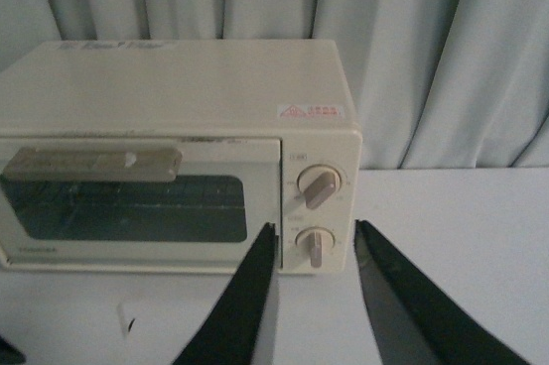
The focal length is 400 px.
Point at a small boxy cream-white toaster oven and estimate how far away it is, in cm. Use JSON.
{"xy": [106, 156], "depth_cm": 30.4}
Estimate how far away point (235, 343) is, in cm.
6.2
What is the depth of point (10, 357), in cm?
30.4
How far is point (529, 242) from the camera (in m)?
0.475
